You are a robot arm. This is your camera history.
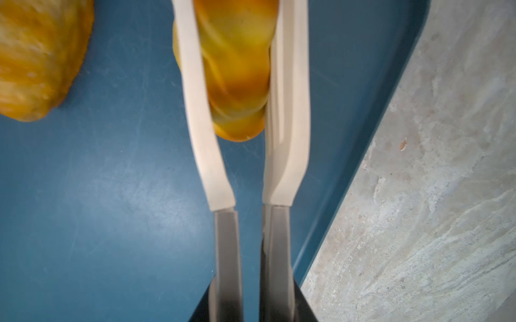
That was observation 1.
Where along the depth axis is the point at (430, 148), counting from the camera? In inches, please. 6.9
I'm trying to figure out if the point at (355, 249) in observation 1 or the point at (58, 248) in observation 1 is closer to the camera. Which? point at (58, 248) in observation 1
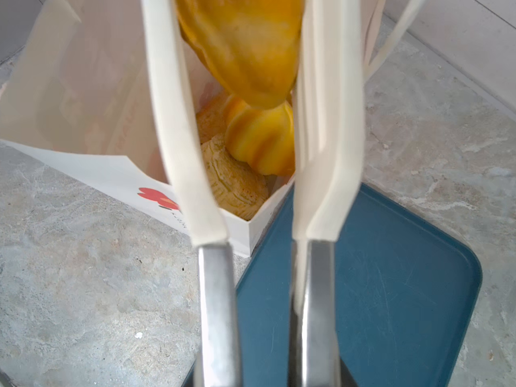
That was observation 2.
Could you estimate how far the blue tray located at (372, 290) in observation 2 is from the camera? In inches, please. 13.5
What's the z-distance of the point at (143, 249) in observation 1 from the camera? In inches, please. 5.9
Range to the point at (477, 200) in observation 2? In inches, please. 15.1
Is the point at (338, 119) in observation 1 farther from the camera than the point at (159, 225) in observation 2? no
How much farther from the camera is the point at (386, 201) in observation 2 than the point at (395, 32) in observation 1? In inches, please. 9.3
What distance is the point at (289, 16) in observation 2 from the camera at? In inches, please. 2.8
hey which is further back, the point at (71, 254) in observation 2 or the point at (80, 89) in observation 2 point at (71, 254) in observation 2
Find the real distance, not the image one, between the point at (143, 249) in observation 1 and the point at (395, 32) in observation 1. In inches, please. 9.8
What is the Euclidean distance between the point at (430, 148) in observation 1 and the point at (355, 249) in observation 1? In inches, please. 4.6
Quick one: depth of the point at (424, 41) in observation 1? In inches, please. 5.7
